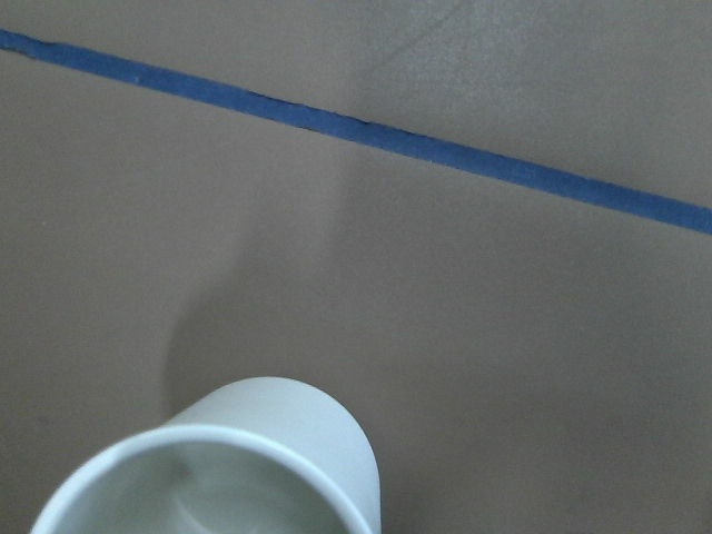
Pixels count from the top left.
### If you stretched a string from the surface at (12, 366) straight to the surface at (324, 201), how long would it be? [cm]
Approximately 15.0 centimeters

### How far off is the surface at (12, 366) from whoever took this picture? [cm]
Approximately 21.9 centimeters

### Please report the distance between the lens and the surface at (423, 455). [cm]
Approximately 21.1 centimeters

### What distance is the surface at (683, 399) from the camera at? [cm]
Approximately 20.7 centimeters

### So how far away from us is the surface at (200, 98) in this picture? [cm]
Approximately 21.7 centimeters

